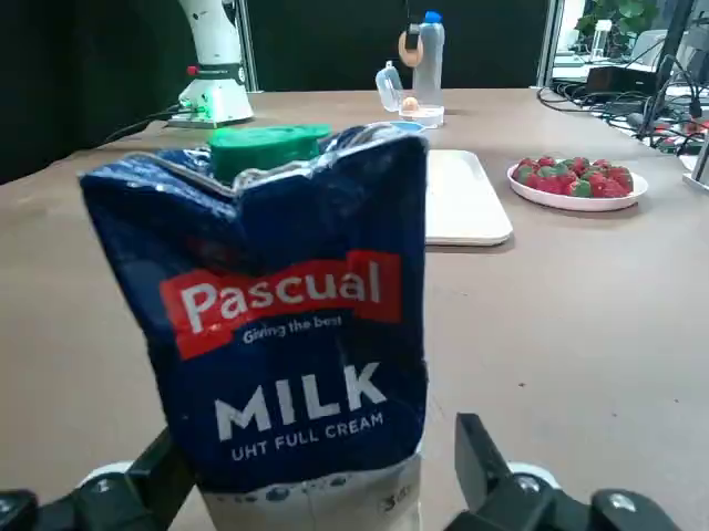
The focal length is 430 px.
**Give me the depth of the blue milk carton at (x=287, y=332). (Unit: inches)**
3.8 inches, roughly.

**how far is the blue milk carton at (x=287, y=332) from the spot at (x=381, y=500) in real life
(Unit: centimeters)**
I'd say 6.3 centimeters.

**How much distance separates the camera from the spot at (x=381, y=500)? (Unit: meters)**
Looks like 0.123 meters.

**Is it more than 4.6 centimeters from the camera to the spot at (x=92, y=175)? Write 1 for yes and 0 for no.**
1

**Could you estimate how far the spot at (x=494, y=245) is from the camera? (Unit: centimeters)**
About 47.9 centimeters from the camera.

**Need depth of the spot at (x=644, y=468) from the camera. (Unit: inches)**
The depth is 9.3 inches.

